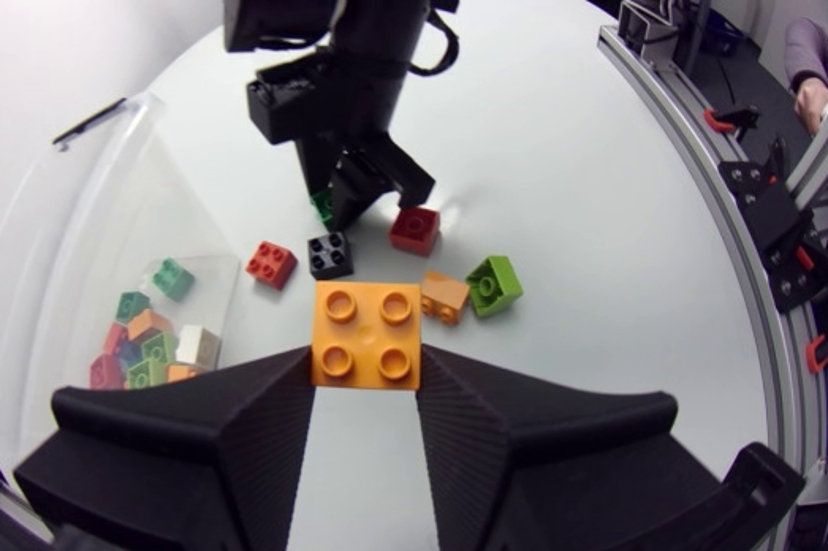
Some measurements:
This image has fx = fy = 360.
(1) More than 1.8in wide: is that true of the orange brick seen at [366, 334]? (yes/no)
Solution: no
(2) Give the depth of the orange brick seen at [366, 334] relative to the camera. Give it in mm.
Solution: about 95mm
